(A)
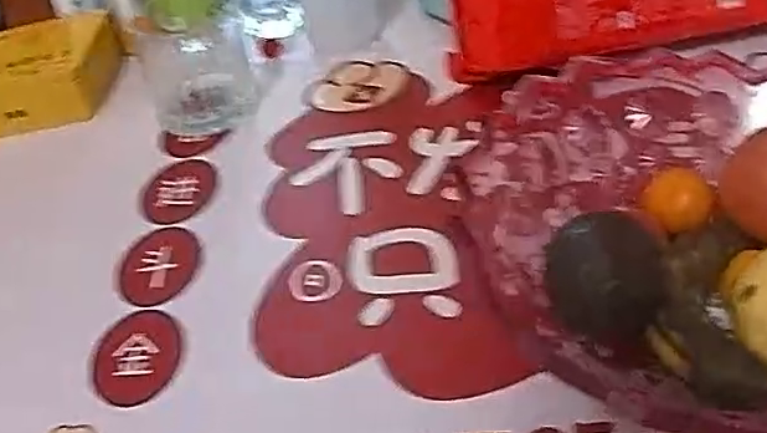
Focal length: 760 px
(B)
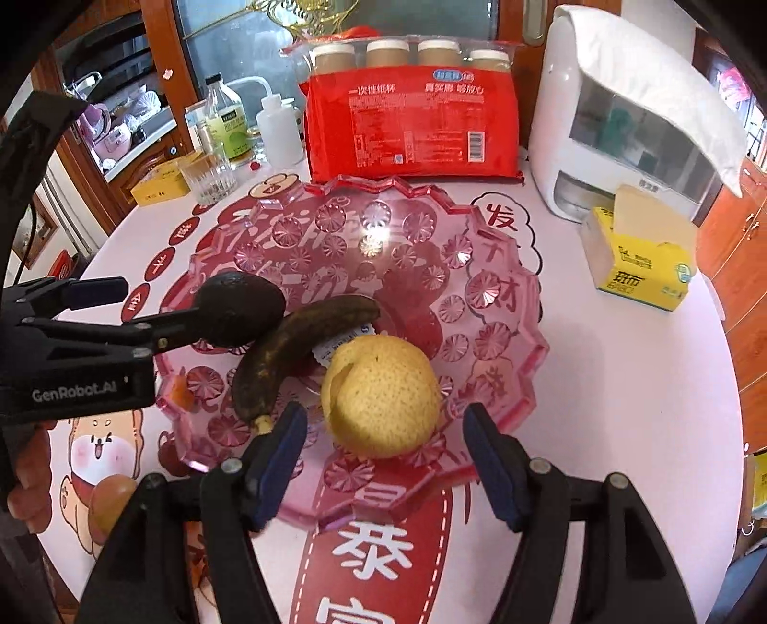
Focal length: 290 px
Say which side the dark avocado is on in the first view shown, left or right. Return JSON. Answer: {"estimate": "right"}
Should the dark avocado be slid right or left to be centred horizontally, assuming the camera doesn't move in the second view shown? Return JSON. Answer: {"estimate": "right"}
